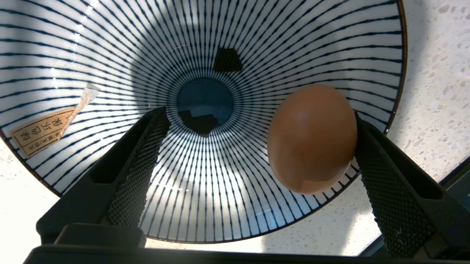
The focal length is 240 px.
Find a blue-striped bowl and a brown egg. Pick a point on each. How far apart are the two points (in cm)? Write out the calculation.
Blue-striped bowl: pixel (134, 48), depth ≈ 12.1 cm
Brown egg: pixel (322, 147), depth ≈ 10.4 cm
Difference in the image plane ≈ 10.3 cm
Depth difference = 12.1 - 10.4 = 1.7 cm
Straight-line distance = sqrt(difference in the image plane^2 + depth difference^2) = sqrt(10.3^2 + 1.7^2) = 10.4 cm
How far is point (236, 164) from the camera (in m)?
0.159
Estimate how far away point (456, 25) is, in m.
0.130
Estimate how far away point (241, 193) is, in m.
0.161
